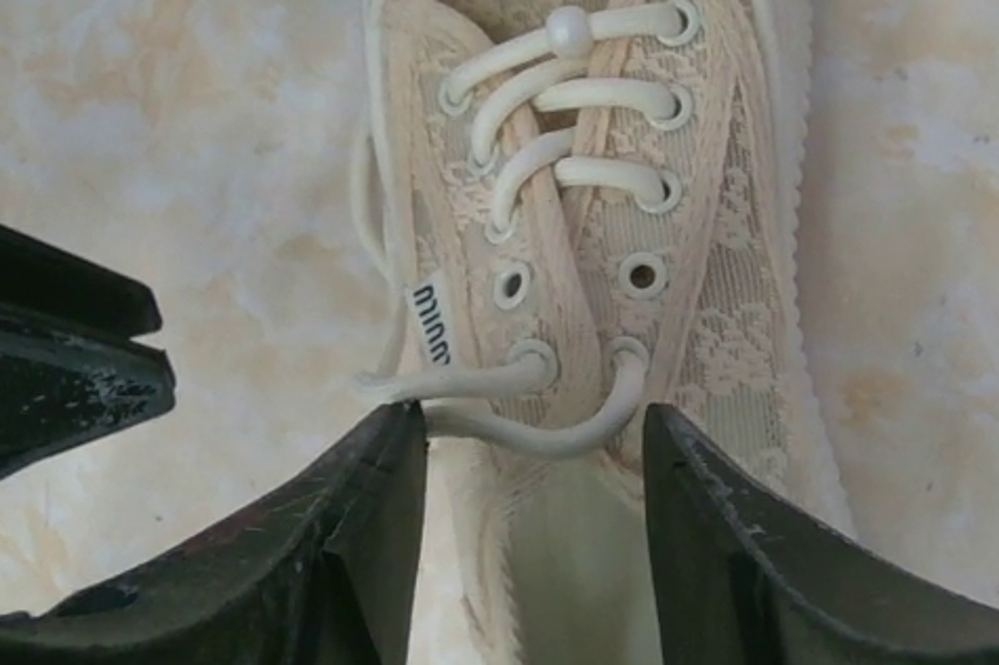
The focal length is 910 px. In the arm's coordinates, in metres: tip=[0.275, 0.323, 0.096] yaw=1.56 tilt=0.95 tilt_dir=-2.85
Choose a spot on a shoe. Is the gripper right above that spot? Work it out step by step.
Shoe: at (634, 165)
Where the gripper would land: (533, 420)
Offset right in the picture ≈ 0.013 m
Offset up in the picture ≈ 0.044 m
Picture right, in the arm's axes = (cos(yaw), sin(yaw)) = (cos(1.56), sin(1.56)) = (0.011, 1.000)
Picture up, in the arm's axes = (-sin(yaw), cos(yaw)) = (-1.000, 0.011)
Move = offset right × picture right + offset up × picture up = 0.013 × (0.011, 1.000) + 0.044 × (-1.000, 0.011) = (-0.044, 0.013) m
Target = tip + move = (0.275, 0.323) + (-0.044, 0.013) = (0.231, 0.336) m
Distance to move = √((-0.044)² + 0.013²) = 0.046 m
Lined up (within 0.02 m)? 0.046 ≥ 0.02, so no
